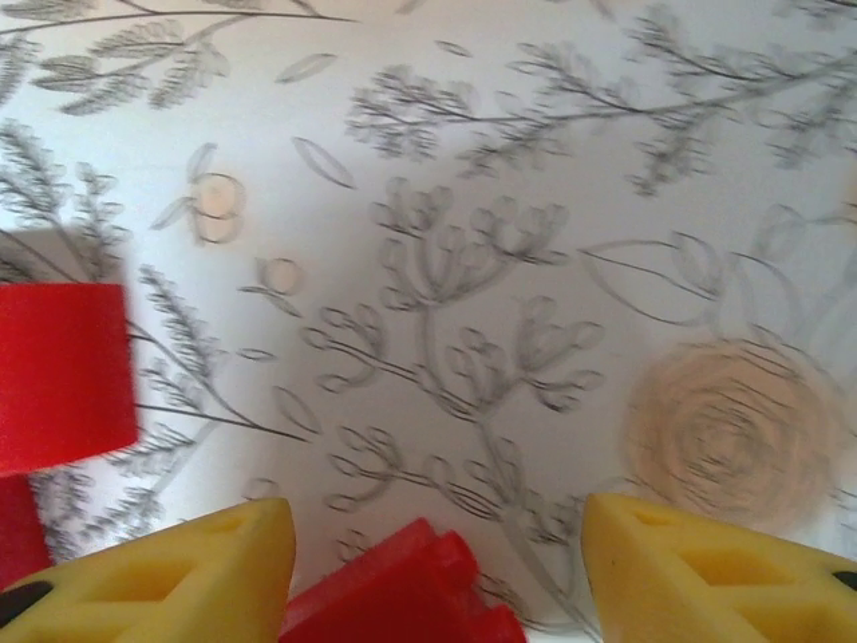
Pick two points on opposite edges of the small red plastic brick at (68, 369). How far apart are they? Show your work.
Physical span ≈ 3.1 cm
Endpoints: (68, 284), (68, 461)
Span in pixels = 461 − 284 = 177 px
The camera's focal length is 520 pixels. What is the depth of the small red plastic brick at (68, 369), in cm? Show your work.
Distance = focal length × physical span ÷ span in pixels = 520 × 3.1 ÷ 177 = 9.1 cm
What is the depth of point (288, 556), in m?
0.091
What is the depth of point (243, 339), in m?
0.101
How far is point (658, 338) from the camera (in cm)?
9.7
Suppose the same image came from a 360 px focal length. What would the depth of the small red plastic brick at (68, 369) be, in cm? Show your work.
Distance = focal length × physical span ÷ span in pixels = 360 × 3.1 ÷ 177 = 6.3 cm
